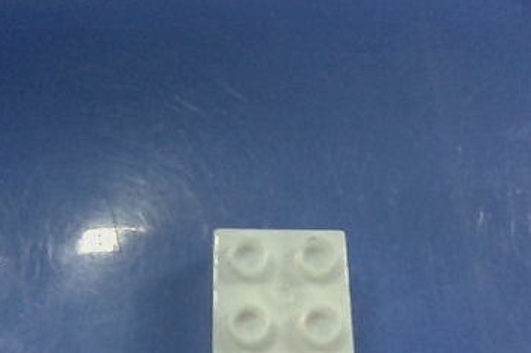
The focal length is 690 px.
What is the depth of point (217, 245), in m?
0.163
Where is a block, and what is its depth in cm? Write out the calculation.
Position in the image: (282, 280)
Edges: (214, 296), (348, 296)
Size in pixels = 348 - 214 = 134 px
Physical size: about 3.1 cm
Distance = focal length * physical size / size in pixels = 690 * 3.1 / 134 = 16.0 cm
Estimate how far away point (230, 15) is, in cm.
21.4
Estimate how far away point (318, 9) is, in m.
0.217
